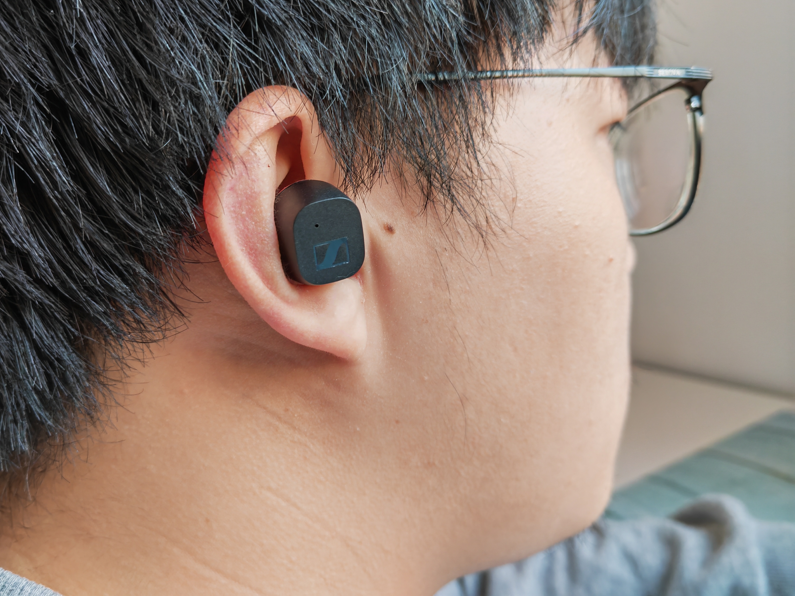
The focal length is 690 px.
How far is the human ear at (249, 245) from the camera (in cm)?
15.8
